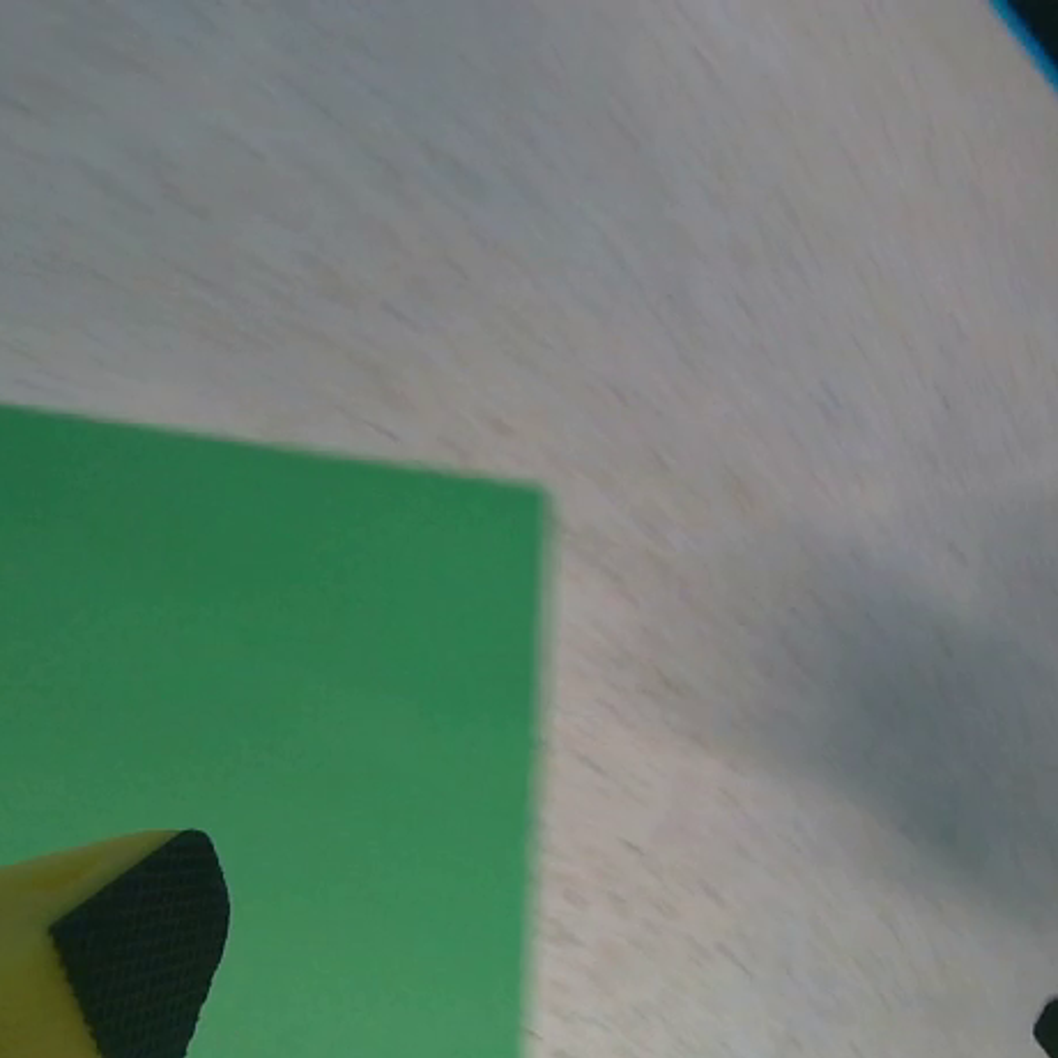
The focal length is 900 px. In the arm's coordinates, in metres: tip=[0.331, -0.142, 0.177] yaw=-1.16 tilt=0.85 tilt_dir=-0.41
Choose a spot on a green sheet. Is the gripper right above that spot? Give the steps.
Green sheet: pixel (267, 649)
Spot straight below the gripper: (232, 721)
Error right in the picture ~ 0.009 m
Error up in the picture ~ 0.018 m
Picture right, in the arm's axes = (cos(yaw), sin(yaw)) = (cos(-1.16), sin(-1.16)) = (0.399, -0.917)
Picture up, in the arm's axes = (-sin(yaw), cos(yaw)) = (0.917, 0.399)
Move = error right * picture right + error up * picture up = 0.009 * (0.399, -0.917) + 0.018 * (0.917, 0.399) = (0.020, -0.001) m
Goal = tip + move = (0.331, -0.142) + (0.020, -0.001) = (0.351, -0.143) m
Length of the move = sqrt(0.020**2 + (-0.001)**2) = 0.02002 m
Lined up (within 0.02 m)? 0.02002 >= 0.02, so no
